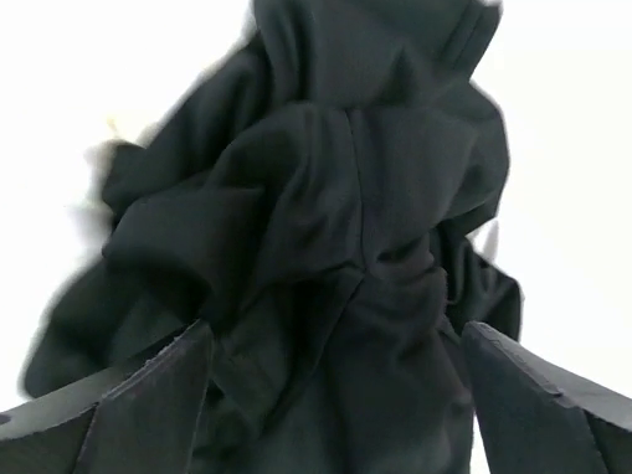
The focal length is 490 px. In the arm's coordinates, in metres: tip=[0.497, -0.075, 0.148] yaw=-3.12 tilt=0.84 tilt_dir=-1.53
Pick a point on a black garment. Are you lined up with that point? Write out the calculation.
Black garment: pixel (299, 206)
Going straight down, the gripper lands at: (341, 332)
Offset right in the image ≈ -0.012 m
Offset up in the image ≈ 0.038 m
Image right, in the arm's axes = (cos(yaw), sin(yaw)) = (cos(-3.12), sin(-3.12)) = (-1.000, -0.022)
Image up, in the arm's axes = (-sin(yaw), cos(yaw)) = (0.022, -1.000)
Move = offset right × image right + offset up × image up = -0.012 × (-1.000, -0.022) + 0.038 × (0.022, -1.000) = (0.013, -0.038) m
Target = tip + move = (0.497, -0.075) + (0.013, -0.038) = (0.510, -0.113) m
Length of the move = √(0.013² + (-0.038)²) = 0.040 m
Lined up (within 0.02 m)? 0.040 ≥ 0.02, so no
